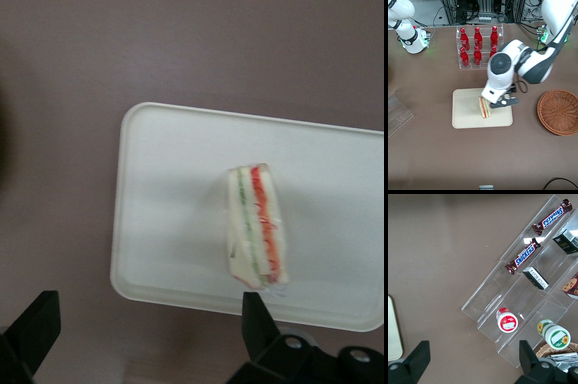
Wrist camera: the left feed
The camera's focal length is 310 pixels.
What depth does the camera see point (365, 295) at? Answer in centimetres. Round it. Spell it out.
Forty-two centimetres.

Which is closest to the camera between point (159, 179) and point (281, 346)?
Point (281, 346).

How far into the scene is point (263, 31), counting from the camera? Answer in centimetres. Round it. Spell it out.
Thirty-six centimetres.

Kindly provide the distance between the sandwich located at (259, 228) and the cream tray located at (174, 201). Answer in centimetres. Round it. Spell it out.
Eleven centimetres.

the depth at the sandwich located at (259, 228)? Answer in centimetres. Round it. Spell it out.
Thirty-six centimetres.

